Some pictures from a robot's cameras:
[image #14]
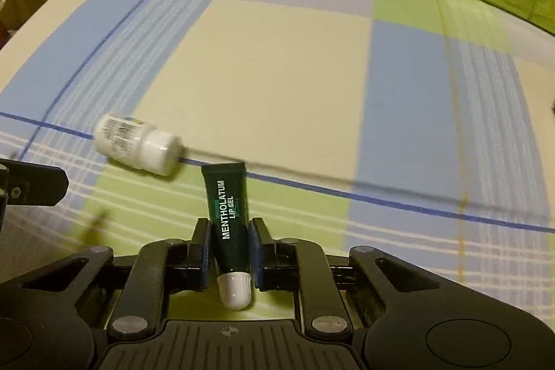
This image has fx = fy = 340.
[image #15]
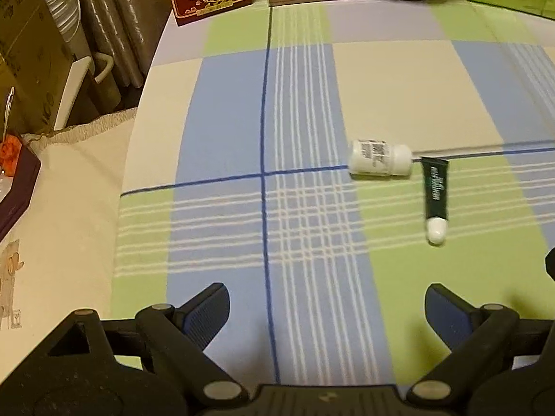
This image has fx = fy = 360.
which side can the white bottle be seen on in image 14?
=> left
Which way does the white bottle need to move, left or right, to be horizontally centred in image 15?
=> left
